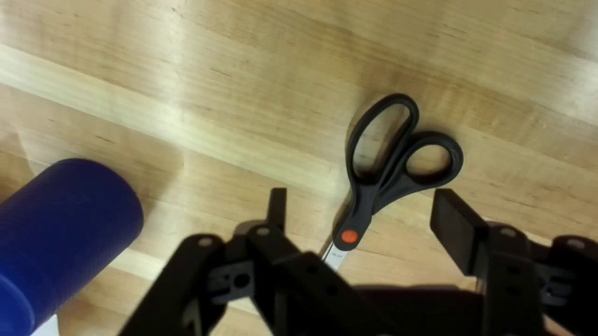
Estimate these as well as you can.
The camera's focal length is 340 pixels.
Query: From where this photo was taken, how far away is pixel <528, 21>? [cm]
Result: around 18.2 centimeters
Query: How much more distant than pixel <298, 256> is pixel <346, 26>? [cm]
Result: around 9.4 centimeters
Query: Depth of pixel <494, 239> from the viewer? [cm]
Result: around 11.5 centimeters
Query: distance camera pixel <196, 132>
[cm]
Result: around 22.7 centimeters
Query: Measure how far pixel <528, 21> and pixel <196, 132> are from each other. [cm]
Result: around 20.3 centimeters
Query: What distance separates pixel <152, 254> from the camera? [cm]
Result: around 27.9 centimeters
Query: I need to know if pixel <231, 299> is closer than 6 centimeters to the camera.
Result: no
